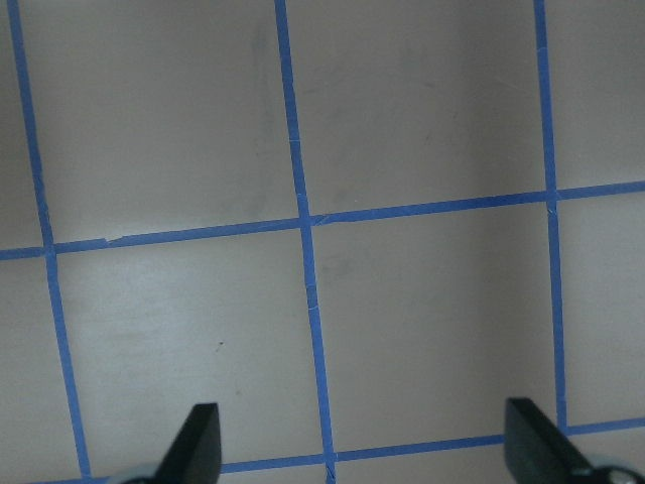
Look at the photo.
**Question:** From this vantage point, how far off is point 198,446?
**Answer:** about 12.2 cm

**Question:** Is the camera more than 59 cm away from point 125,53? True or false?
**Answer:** false

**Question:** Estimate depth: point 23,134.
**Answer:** about 43.3 cm

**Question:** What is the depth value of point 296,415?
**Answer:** about 46.4 cm

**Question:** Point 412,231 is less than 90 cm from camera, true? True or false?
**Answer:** true

